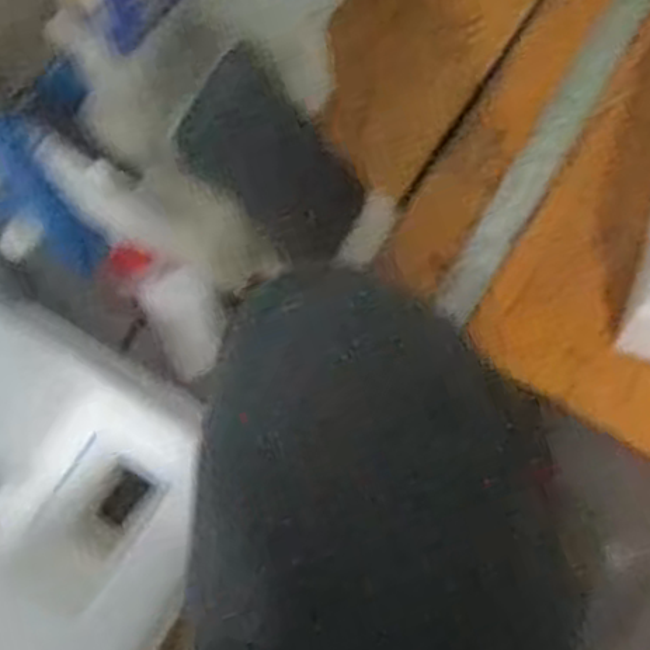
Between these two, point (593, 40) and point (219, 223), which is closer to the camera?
point (219, 223)

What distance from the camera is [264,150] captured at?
0.604 m

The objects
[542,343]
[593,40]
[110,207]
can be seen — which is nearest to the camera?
[110,207]

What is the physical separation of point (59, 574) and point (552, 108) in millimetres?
487

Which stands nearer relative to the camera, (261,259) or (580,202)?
(261,259)

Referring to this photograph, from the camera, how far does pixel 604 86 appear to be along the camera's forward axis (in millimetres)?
730

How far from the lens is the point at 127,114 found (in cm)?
53.9

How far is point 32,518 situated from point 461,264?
0.350 m

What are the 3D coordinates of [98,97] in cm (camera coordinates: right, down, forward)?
(-11.9, -12.0, 52.6)

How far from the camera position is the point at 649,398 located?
0.663 meters

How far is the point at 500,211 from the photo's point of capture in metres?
0.695

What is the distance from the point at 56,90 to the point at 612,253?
1.242 ft

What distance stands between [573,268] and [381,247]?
0.129 meters

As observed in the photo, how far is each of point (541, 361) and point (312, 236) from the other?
0.564 feet

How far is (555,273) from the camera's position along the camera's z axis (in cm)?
67.2

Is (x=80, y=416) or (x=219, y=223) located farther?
(x=80, y=416)

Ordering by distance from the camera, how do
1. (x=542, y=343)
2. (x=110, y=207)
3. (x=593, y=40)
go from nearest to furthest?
(x=110, y=207)
(x=542, y=343)
(x=593, y=40)

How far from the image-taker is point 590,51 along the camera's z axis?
0.740 metres

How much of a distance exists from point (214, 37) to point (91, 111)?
0.273ft

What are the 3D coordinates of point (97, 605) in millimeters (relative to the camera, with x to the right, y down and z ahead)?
(-163, 201, 731)

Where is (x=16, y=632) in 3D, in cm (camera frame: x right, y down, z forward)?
(-21.3, 21.1, 70.1)

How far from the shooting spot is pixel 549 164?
0.704 metres

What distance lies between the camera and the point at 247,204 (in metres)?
0.606
